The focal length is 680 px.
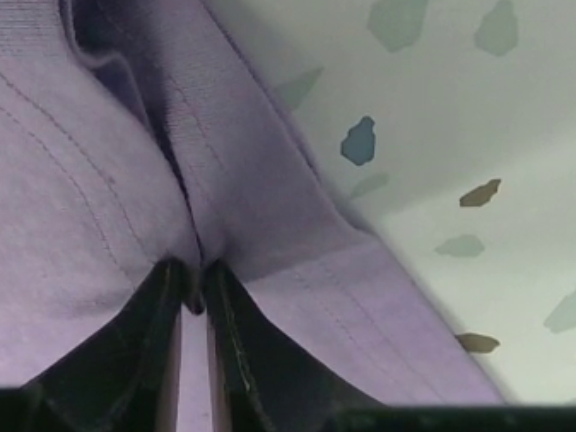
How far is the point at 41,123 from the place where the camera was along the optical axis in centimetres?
11.2

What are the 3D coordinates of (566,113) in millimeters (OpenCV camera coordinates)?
(49, -18, 125)

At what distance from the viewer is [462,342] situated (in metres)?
0.174

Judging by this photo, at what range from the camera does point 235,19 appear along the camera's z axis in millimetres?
109

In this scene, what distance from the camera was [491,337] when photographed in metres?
0.173

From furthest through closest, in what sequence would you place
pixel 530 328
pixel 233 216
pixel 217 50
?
pixel 530 328
pixel 233 216
pixel 217 50

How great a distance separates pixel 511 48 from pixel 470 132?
17 mm

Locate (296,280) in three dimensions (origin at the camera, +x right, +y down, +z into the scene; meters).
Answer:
(0.001, 0.014, 0.152)

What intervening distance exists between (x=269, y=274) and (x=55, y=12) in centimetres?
7.7

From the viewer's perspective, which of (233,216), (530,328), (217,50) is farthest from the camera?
(530,328)

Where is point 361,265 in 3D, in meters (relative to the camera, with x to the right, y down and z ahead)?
(0.015, 0.011, 0.149)

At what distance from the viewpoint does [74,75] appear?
0.100m

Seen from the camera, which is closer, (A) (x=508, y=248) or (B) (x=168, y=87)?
(B) (x=168, y=87)

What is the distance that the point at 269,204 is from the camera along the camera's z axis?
133 mm

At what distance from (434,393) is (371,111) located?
9.6 cm

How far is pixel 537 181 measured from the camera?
0.448 feet

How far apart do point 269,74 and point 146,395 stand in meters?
0.059

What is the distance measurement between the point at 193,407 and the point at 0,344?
56 millimetres

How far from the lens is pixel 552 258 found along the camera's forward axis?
15.3 centimetres

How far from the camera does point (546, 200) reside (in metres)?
0.140

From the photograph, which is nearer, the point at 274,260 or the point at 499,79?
the point at 499,79

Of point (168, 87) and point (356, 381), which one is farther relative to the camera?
point (356, 381)

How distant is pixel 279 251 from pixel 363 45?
0.161ft
